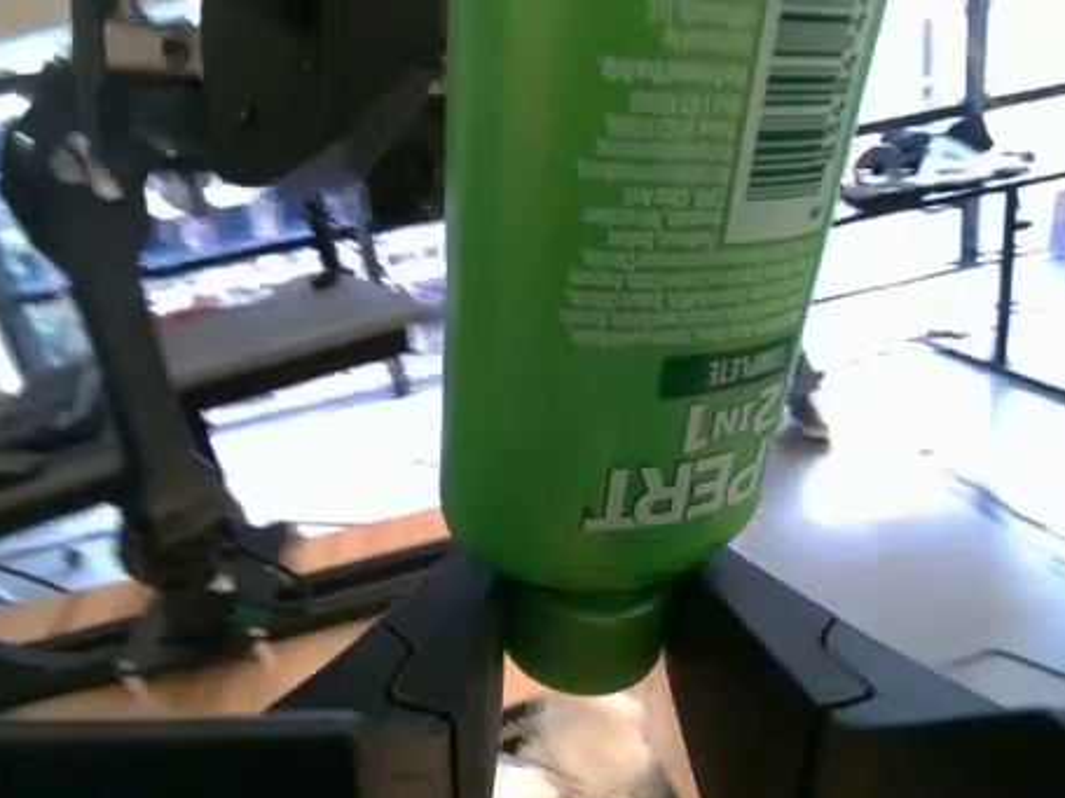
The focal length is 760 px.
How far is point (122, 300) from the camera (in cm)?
52.3
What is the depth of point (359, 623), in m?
0.654
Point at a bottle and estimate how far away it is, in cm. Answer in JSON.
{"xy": [656, 281], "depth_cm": 6.8}
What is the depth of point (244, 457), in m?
3.433
